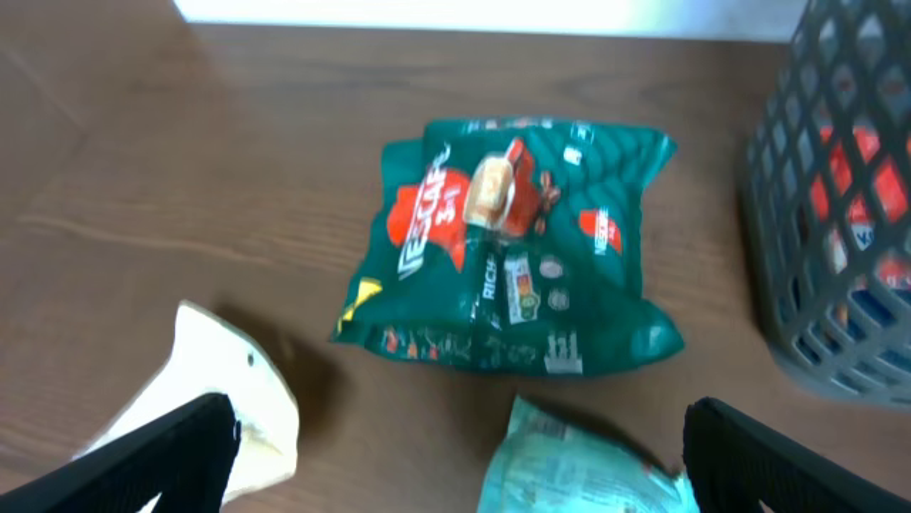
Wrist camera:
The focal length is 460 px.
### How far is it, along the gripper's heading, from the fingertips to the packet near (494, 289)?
17.3 centimeters

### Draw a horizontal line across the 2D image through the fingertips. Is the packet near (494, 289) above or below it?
Above

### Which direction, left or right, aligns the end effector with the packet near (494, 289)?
Right

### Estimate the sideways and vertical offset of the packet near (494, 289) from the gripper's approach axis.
Right: 2.2 centimeters, down: 6.9 centimeters

